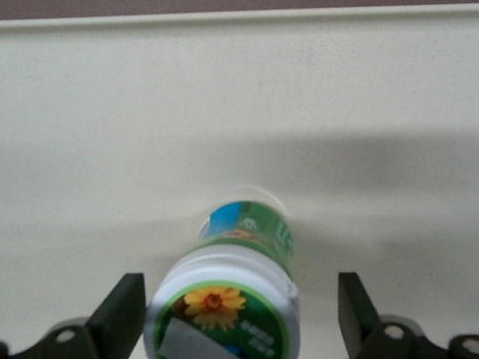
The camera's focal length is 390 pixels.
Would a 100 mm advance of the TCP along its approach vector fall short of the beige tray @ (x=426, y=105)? no
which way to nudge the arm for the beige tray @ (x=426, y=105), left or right right
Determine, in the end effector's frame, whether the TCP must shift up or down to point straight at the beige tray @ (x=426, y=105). up
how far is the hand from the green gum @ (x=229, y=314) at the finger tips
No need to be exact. 1 in
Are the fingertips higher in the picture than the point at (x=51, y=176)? no
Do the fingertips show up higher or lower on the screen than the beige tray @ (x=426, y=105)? lower
